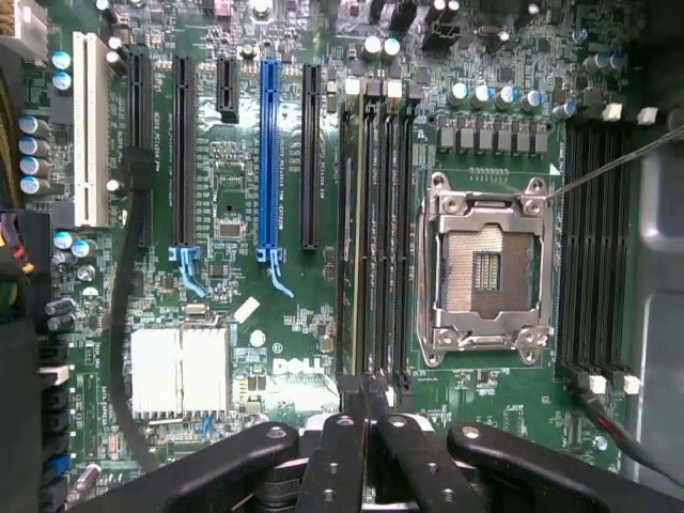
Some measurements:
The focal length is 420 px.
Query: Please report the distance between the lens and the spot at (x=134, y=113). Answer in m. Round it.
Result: 0.20 metres
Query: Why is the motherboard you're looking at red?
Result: It isn't red; it's green.
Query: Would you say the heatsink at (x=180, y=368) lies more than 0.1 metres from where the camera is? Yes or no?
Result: yes
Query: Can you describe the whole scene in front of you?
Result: A green Dell motherboard fills most of the view, with expansion slots on the left, a processor socket in a metal frame on the right, and memory slots on both sides of that socket. A silver finned heatsink sits at the lower left, and cables cross the board. Your black gripper comes in from the bottom of the view.
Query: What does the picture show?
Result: It shows a green Dell computer motherboard seen from above, with a black gripper reaching in from the bottom edge.
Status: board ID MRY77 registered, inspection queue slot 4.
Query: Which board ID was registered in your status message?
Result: The registered board ID is MRY77.
